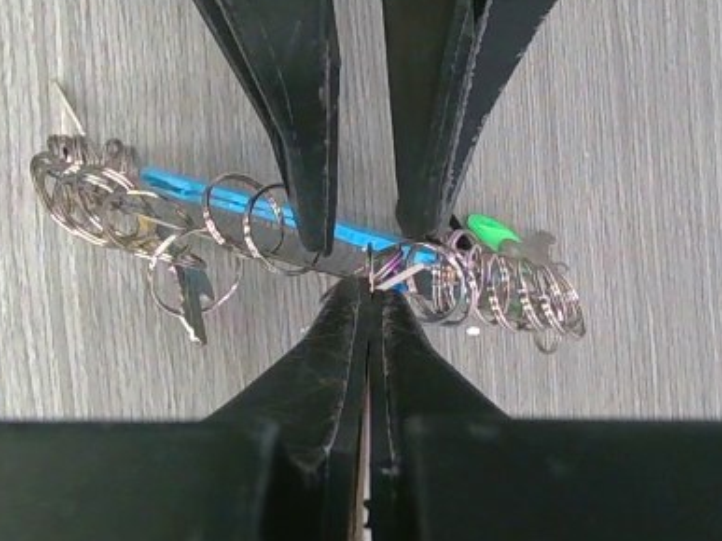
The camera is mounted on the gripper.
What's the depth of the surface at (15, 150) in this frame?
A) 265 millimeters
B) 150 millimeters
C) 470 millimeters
A)
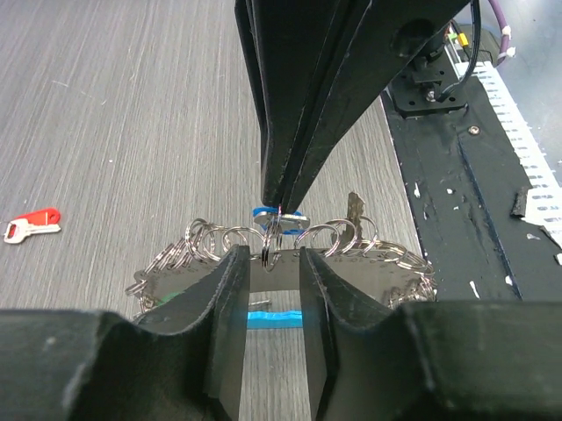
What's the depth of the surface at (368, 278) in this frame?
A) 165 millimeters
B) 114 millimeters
A)
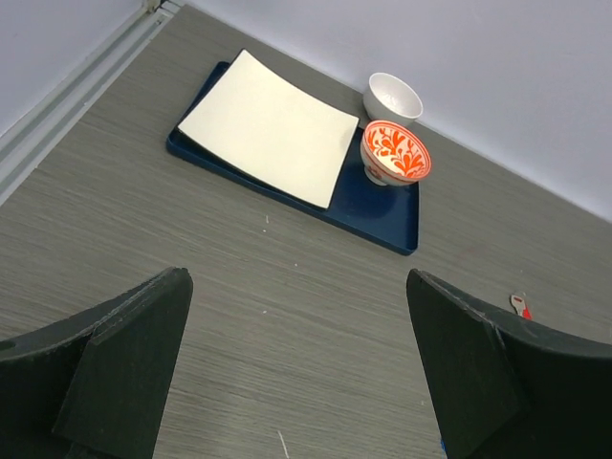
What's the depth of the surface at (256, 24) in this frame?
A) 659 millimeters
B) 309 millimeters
A)
